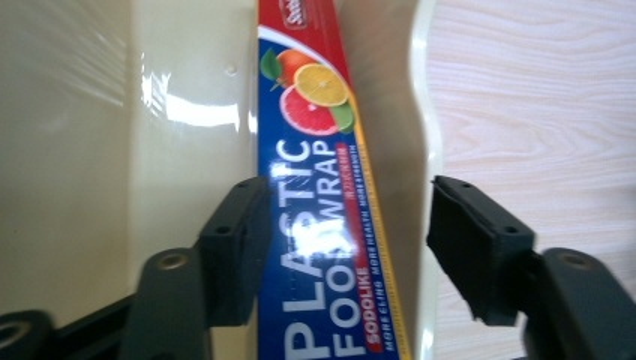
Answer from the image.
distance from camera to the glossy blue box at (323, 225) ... 0.103 meters.
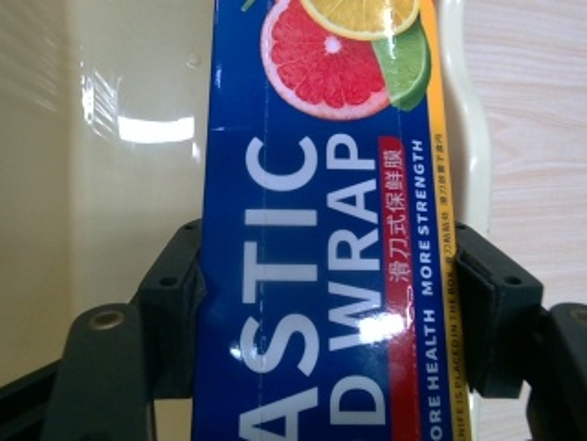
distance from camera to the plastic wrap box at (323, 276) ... 0.082 meters.
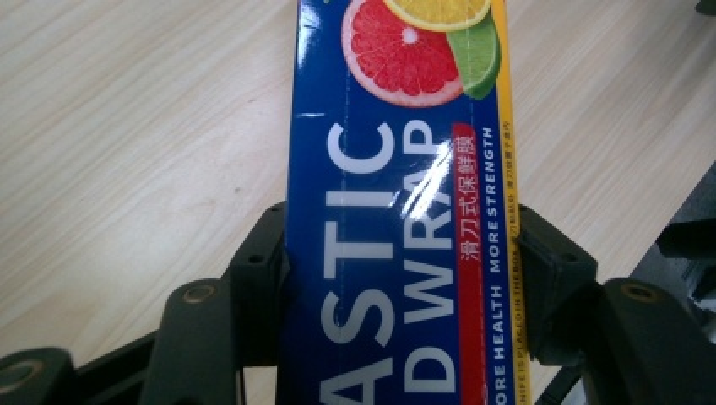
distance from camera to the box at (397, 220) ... 0.083 meters.
